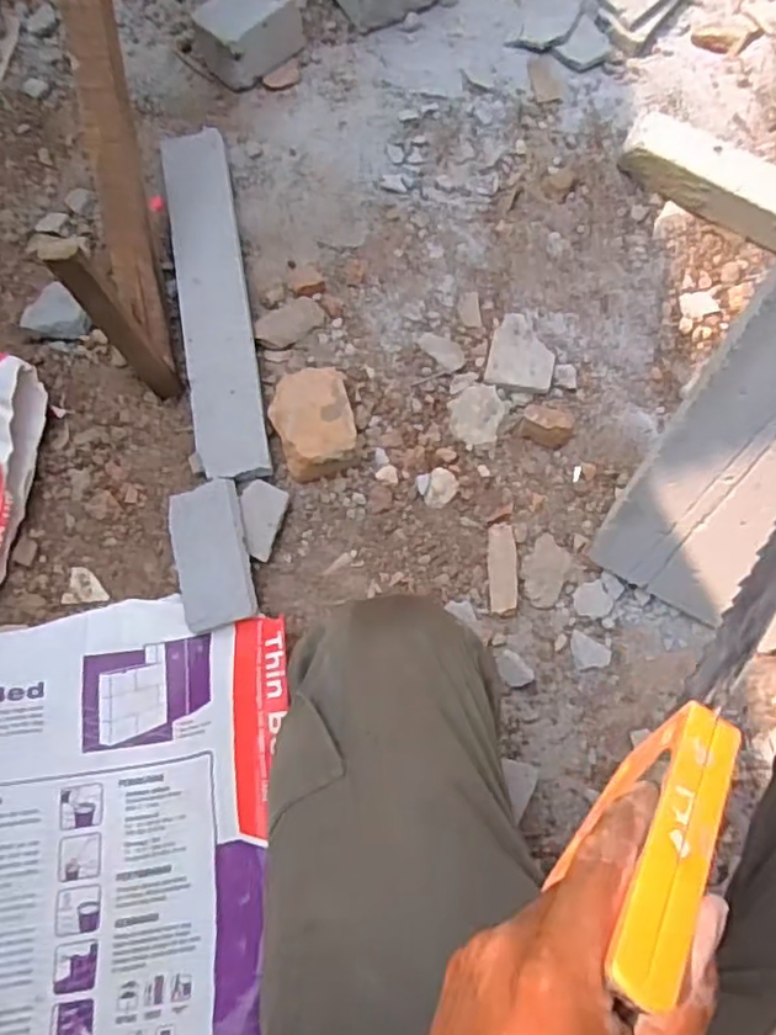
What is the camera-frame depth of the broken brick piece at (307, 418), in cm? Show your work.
Edges: (298, 370), (329, 475)
Actual size across the view ≈ 11.6 cm
Size in the image = √((329 − 298)² + (475 − 370)²) = 109 px
Focal length ≈ 750 px
Depth = focal length × actual size ÷ size in the image = 750 × 11.6 ÷ 109 = 79.8 cm
